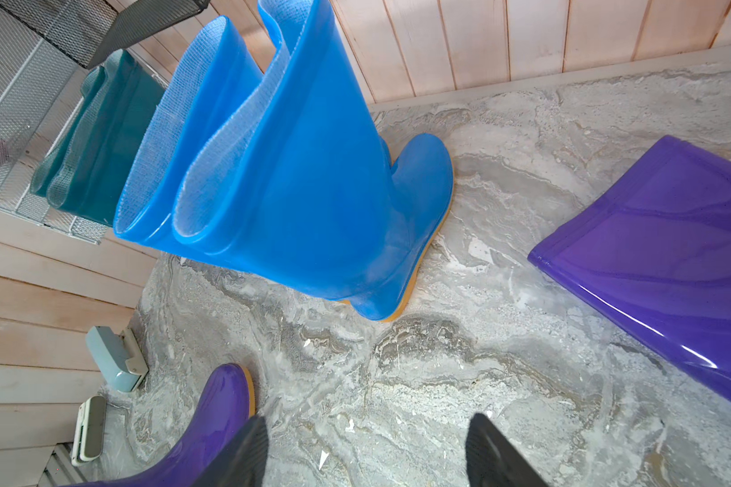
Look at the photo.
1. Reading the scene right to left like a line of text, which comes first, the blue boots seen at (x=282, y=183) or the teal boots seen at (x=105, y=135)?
the blue boots
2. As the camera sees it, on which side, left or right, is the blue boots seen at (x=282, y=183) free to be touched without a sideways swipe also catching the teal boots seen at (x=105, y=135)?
right
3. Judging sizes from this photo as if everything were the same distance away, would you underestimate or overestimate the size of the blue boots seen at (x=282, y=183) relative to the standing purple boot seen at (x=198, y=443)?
overestimate
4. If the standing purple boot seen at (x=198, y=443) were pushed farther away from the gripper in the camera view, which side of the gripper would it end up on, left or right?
left
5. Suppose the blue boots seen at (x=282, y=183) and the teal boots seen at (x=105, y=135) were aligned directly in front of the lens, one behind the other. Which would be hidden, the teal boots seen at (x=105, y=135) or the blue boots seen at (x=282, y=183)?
the teal boots
